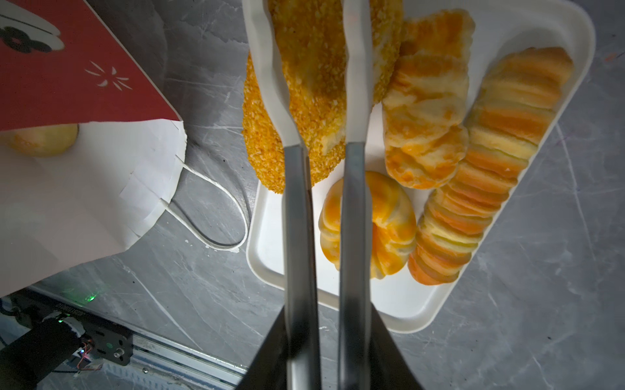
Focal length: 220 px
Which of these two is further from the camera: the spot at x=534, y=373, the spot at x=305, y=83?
The spot at x=534, y=373
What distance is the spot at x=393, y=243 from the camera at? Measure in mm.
182 millimetres
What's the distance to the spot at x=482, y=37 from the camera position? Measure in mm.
169 millimetres
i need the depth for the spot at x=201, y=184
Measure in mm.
247 millimetres
